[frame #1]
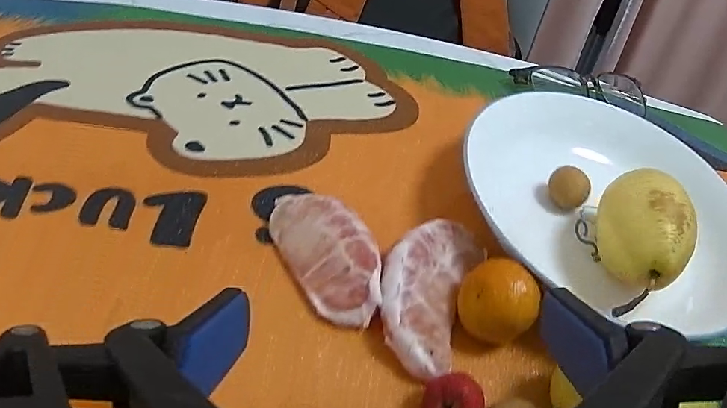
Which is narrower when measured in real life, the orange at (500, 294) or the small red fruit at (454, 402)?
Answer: the small red fruit
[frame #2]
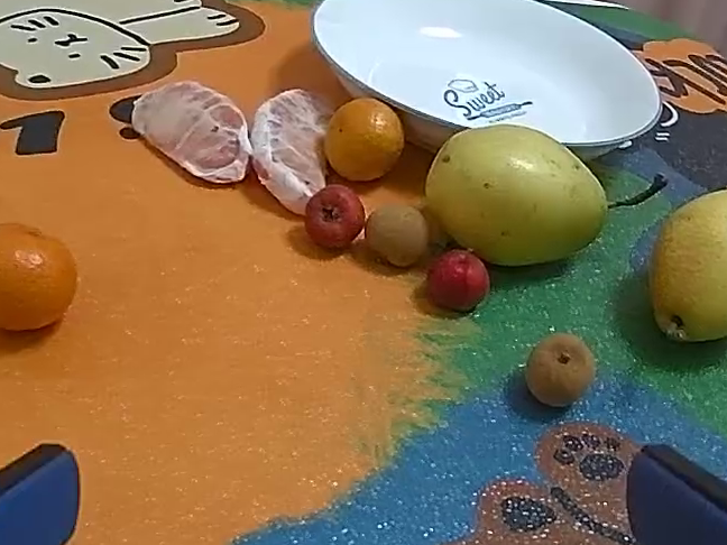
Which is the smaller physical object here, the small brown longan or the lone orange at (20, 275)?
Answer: the small brown longan
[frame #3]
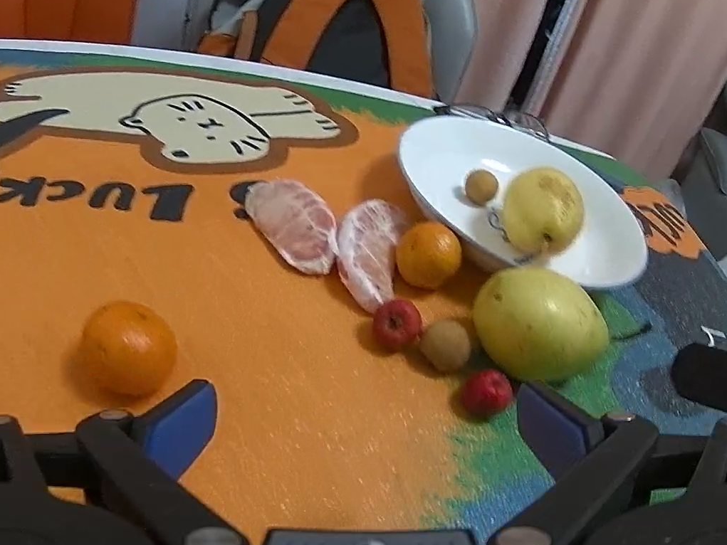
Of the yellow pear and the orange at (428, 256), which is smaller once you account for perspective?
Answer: the orange
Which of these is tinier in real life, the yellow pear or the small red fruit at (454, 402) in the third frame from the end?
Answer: the small red fruit
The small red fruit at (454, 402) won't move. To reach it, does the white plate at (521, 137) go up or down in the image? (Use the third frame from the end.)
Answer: down
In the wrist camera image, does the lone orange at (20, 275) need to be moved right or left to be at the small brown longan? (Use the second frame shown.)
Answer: right
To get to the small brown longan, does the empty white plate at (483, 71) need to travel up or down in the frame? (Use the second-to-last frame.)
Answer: down
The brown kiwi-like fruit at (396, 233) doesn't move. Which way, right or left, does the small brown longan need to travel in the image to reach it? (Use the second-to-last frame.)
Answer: left
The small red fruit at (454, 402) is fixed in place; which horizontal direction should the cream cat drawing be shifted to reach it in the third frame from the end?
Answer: right
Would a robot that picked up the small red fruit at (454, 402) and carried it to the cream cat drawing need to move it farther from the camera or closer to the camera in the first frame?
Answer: farther
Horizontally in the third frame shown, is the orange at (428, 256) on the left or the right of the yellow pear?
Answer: left
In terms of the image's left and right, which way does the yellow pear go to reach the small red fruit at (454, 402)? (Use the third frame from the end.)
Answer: left
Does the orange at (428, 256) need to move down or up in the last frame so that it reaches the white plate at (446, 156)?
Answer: up
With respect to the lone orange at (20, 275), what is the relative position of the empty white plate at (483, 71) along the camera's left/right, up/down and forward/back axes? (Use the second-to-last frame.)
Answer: right 19.9 centimetres, then up 12.3 centimetres, then forward 23.5 centimetres
